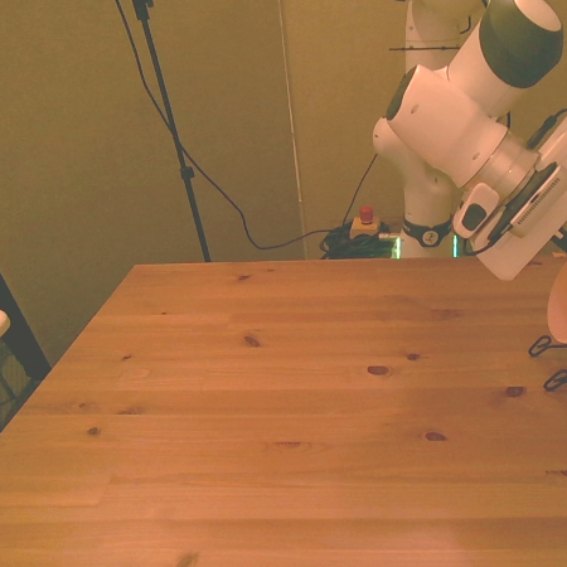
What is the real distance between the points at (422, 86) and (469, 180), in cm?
11.9
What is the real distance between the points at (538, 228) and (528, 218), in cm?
1.8
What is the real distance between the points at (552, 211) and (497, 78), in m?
0.165
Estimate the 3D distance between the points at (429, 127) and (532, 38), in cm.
13.7
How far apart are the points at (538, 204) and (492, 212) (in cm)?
5.8
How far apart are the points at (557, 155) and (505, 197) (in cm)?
7.6
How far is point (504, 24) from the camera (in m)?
0.529
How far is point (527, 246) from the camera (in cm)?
61.1
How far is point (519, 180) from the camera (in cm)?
56.4
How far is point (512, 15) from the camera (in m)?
0.526
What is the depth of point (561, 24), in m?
0.542
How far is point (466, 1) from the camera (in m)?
0.701
